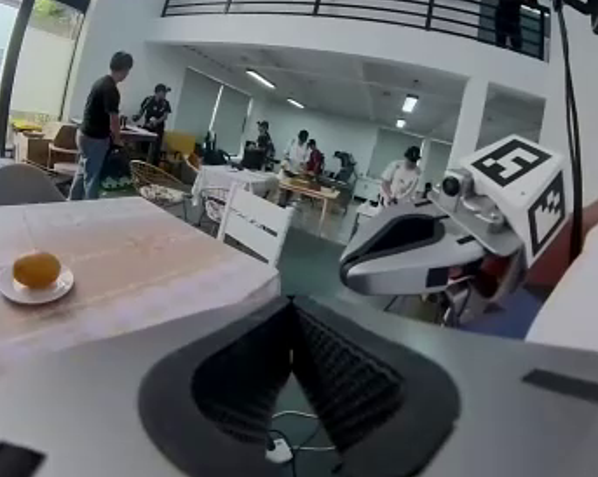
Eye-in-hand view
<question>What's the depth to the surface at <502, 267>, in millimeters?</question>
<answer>172mm</answer>
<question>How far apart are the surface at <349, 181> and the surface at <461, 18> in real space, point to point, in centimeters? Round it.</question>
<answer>372cm</answer>
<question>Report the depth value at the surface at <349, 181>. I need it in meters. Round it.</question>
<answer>5.51m</answer>
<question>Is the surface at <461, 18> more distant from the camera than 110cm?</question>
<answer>Yes</answer>
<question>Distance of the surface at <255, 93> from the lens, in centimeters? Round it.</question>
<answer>576cm</answer>
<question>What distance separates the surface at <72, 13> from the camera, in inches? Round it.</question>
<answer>89in</answer>
